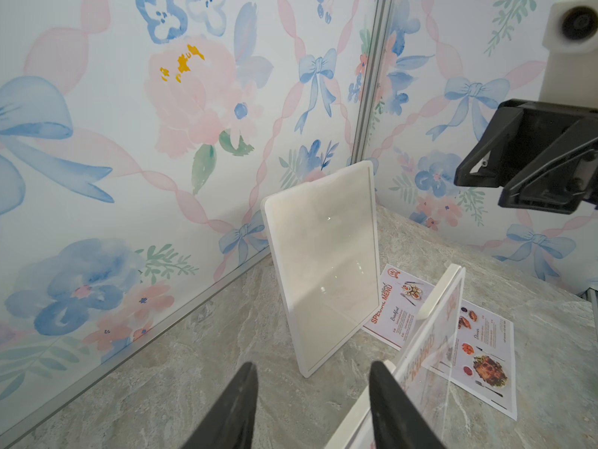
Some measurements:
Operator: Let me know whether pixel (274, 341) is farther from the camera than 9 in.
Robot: Yes
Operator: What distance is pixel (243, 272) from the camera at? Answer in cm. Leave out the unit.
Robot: 62.5
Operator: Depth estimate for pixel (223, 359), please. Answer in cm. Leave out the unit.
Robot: 46.5
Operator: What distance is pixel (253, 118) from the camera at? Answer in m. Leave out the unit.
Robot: 0.518
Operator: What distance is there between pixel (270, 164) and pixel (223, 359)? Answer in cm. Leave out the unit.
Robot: 39.5
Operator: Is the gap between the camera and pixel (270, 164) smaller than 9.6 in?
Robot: No
